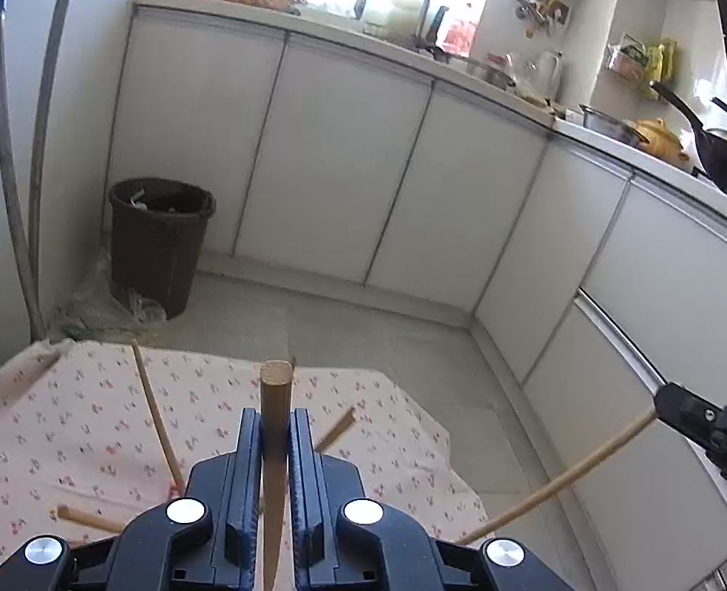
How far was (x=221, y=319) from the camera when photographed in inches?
45.24

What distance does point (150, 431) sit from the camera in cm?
45.0

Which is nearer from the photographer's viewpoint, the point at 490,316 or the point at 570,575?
the point at 570,575

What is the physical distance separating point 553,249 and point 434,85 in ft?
1.769

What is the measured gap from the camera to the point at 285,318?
126.3cm

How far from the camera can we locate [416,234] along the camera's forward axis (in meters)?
1.338

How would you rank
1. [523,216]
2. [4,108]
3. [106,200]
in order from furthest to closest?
1. [523,216]
2. [106,200]
3. [4,108]

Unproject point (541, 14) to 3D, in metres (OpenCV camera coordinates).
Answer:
(0.780, -1.123, 1.501)

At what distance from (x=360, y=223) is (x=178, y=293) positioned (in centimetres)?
54.1

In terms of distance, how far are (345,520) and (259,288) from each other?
1288mm

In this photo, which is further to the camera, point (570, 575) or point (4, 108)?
point (570, 575)

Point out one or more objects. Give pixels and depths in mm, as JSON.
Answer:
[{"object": "cluttered counter", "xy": [426, 44], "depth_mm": 1385}, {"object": "wooden chopstick", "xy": [276, 413], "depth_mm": 112}, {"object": "cherry-print tablecloth", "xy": [56, 443], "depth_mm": 386}, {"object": "brown waste bin", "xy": [160, 243], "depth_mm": 922}]

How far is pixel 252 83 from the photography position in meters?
1.040

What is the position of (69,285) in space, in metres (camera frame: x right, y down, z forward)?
(-0.700, -0.029, 0.934)

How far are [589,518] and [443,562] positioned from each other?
1002mm

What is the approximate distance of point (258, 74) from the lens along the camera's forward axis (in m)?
1.032

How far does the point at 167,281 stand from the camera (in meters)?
0.987

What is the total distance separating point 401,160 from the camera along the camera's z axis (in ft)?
3.990
